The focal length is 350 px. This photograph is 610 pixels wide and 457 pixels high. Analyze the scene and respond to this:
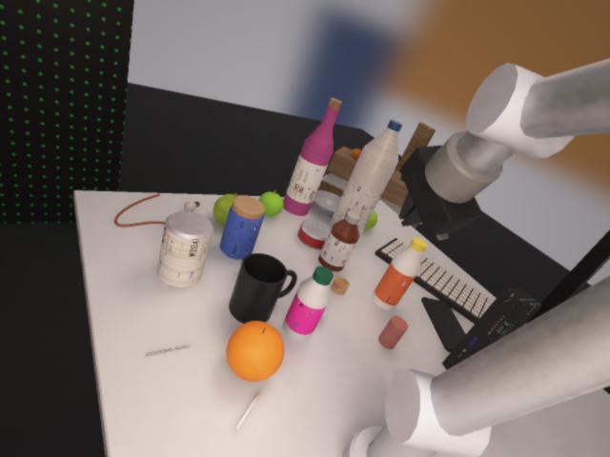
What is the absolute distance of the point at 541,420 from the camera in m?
0.61

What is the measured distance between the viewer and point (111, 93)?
170.6 cm

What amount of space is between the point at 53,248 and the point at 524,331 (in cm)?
210.7

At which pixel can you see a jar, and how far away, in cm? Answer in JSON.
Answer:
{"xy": [242, 227], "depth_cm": 64.7}

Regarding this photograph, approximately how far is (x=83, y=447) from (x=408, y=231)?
1.27 meters

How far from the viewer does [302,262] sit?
76.2 centimetres

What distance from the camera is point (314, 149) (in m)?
0.84

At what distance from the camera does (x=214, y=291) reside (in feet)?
1.98

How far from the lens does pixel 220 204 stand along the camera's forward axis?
735 mm

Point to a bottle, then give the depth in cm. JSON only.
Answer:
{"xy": [370, 176], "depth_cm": 80.5}

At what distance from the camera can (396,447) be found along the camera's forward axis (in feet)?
1.22

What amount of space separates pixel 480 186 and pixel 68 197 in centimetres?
210.5

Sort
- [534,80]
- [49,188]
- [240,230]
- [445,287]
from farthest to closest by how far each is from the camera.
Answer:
1. [49,188]
2. [445,287]
3. [240,230]
4. [534,80]

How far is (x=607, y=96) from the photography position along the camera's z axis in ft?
0.80

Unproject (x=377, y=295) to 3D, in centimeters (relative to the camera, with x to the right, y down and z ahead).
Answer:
(15.0, 13.9, 72.2)

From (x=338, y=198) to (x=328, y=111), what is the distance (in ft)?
0.98

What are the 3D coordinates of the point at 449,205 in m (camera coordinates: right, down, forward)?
(0.184, -0.030, 0.447)

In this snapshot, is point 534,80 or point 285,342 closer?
point 534,80

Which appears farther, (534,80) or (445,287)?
(445,287)
